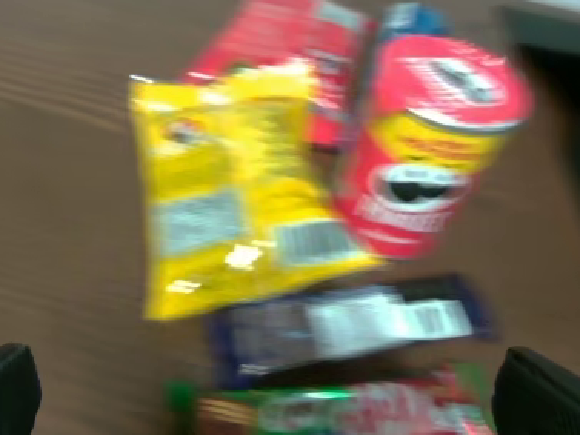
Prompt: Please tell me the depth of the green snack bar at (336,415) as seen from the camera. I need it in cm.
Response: 20.6 centimetres.

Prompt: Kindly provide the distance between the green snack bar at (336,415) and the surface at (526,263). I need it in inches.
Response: 6.7 inches.

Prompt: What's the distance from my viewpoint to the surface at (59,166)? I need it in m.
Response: 0.282 metres.

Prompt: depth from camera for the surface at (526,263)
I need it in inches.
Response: 12.1 inches.

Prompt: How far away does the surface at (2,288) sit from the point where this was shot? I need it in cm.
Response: 23.0 centimetres.

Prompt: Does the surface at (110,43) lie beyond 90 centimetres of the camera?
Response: No.

